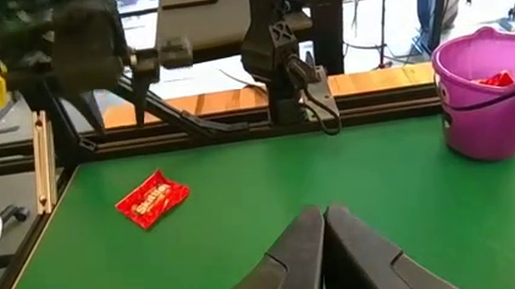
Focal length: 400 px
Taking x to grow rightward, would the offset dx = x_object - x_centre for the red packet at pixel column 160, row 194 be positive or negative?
Negative.
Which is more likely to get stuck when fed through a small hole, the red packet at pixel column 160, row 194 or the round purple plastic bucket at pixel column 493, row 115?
The round purple plastic bucket.
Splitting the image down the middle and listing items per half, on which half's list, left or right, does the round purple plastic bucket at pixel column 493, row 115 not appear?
Left.
